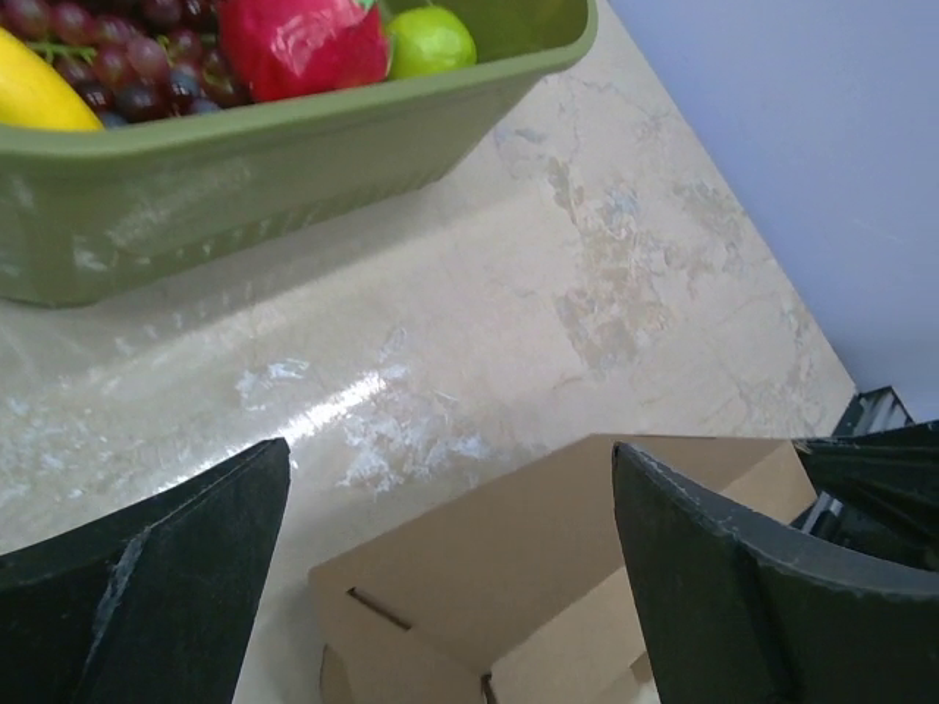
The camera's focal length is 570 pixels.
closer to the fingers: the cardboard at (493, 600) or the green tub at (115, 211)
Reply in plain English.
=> The hand is nearer to either the cardboard or the green tub, and that one is the cardboard.
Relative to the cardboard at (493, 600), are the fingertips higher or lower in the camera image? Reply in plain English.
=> The fingertips are higher in the camera image.
